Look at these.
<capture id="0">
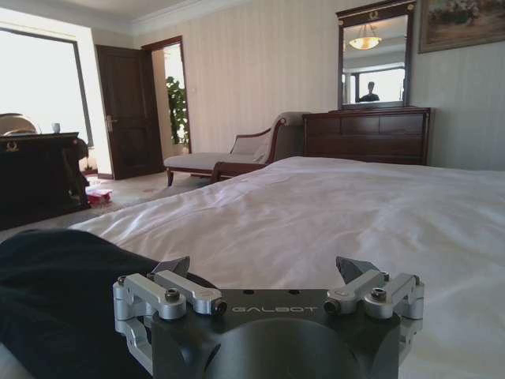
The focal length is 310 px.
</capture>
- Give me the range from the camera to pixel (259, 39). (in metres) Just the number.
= 3.80
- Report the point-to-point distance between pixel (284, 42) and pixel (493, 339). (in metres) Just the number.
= 3.81
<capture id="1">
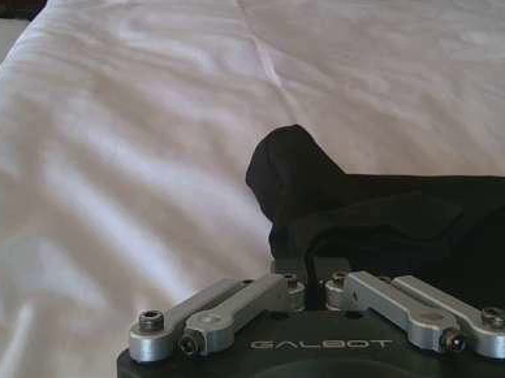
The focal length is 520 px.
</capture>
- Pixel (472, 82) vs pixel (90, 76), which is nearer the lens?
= pixel (90, 76)
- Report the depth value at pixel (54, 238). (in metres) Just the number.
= 0.30
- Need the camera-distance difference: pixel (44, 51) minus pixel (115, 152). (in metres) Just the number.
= 0.19
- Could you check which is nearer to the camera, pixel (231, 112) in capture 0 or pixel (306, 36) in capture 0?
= pixel (306, 36) in capture 0
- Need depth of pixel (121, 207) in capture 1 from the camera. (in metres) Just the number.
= 0.34
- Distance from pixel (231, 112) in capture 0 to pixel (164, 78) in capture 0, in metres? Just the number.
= 1.75
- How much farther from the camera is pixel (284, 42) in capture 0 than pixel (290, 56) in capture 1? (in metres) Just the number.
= 3.01
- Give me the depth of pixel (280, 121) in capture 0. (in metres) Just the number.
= 3.05
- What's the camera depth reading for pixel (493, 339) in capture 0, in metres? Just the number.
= 0.33
